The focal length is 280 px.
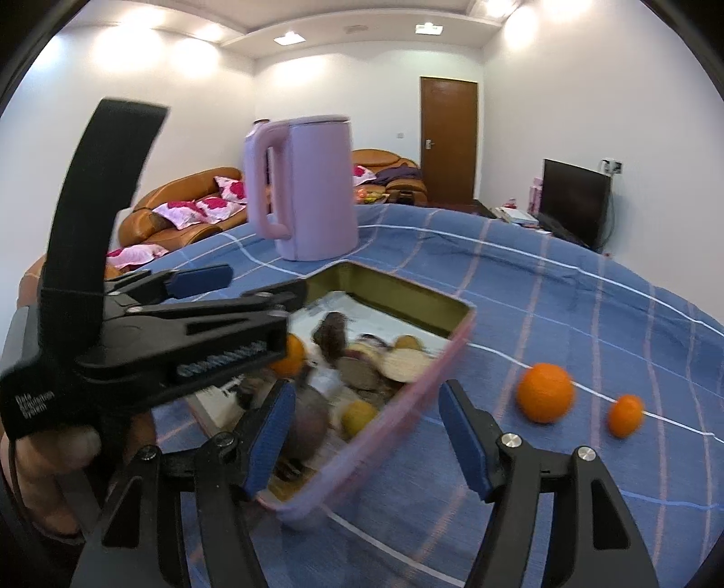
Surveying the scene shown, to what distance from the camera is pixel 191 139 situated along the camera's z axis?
2319 mm

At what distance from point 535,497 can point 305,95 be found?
4.686 meters

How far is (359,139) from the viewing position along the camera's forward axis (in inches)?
139.97

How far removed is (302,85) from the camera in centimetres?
311.6

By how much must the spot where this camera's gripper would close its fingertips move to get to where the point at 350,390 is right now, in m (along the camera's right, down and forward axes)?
(-0.012, 0.022, 0.071)

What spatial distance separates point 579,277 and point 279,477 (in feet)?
1.227

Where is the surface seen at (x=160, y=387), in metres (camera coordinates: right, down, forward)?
(-0.060, 0.023, 0.064)

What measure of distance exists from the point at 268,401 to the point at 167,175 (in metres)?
3.267

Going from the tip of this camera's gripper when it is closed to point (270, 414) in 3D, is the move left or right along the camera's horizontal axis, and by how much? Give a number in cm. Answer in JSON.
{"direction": "left", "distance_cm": 3.4}

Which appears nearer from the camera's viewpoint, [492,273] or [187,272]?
[187,272]

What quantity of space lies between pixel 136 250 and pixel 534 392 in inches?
64.02

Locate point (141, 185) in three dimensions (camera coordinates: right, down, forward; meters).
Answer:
(-2.172, -1.227, 1.833)

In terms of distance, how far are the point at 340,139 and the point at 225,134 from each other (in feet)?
12.645

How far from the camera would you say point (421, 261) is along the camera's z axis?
1.226 feet

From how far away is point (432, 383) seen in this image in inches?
6.40

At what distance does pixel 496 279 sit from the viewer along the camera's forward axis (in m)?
0.322

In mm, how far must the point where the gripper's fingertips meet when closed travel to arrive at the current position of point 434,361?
52

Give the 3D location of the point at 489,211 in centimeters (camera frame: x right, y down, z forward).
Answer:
(168.6, -134.9, 331.4)

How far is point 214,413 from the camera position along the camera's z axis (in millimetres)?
176

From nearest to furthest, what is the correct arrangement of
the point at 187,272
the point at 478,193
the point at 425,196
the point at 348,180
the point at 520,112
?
the point at 187,272
the point at 348,180
the point at 520,112
the point at 425,196
the point at 478,193

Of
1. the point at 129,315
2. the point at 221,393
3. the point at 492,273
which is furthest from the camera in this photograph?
the point at 492,273

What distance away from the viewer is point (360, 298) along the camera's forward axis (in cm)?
29.7

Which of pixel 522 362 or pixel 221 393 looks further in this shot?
pixel 522 362

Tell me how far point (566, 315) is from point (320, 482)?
30.9cm

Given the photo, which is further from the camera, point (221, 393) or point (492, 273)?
point (492, 273)

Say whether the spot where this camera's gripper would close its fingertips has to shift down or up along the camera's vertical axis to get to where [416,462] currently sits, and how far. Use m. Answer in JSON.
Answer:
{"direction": "down", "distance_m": 0.056}

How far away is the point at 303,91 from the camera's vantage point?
3.169 m
